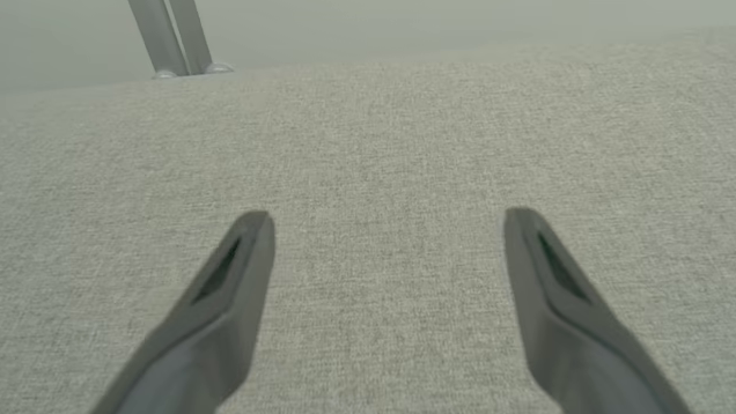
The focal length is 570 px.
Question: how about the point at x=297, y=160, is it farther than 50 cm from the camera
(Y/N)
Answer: N.

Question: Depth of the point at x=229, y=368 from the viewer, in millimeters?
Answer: 84

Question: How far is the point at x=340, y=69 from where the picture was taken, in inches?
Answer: 15.2

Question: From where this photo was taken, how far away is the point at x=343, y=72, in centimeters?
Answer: 38.2

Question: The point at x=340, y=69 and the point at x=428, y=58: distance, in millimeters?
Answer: 62

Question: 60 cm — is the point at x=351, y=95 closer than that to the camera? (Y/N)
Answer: Y.

